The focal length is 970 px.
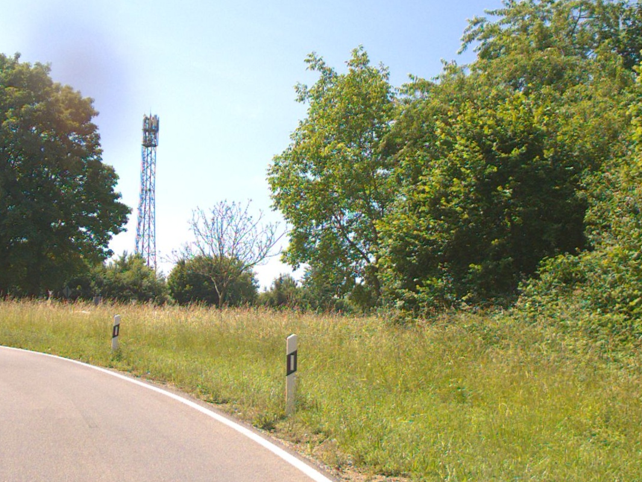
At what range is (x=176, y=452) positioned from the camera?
8989 mm

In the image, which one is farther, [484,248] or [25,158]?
[25,158]

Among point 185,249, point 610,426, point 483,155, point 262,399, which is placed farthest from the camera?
point 185,249

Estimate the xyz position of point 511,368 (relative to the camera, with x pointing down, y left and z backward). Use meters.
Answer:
(1.59, -2.48, -12.82)

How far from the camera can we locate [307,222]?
30.9 metres

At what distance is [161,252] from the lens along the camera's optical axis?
36.9 metres

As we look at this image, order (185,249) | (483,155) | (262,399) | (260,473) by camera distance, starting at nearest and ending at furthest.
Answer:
(260,473) < (262,399) < (483,155) < (185,249)

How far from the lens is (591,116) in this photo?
73.1 feet

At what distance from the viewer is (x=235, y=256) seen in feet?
121

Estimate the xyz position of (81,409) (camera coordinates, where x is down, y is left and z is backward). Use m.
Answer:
(2.03, 3.04, -12.14)

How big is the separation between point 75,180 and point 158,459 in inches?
1987

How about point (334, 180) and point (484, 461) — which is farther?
point (334, 180)

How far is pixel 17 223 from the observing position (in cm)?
5149

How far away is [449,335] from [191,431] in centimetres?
614

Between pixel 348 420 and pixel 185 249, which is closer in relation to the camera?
pixel 348 420

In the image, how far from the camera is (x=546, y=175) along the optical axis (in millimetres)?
20980

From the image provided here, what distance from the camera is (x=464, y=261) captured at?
21.7 m

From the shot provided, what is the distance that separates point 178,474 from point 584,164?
618 inches

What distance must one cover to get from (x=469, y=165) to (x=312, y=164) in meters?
12.2

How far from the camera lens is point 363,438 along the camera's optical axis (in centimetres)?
969

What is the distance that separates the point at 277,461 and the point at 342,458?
0.80 metres

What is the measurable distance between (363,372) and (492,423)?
20.6ft

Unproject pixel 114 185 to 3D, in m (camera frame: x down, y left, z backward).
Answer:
(-3.37, 13.12, -61.22)
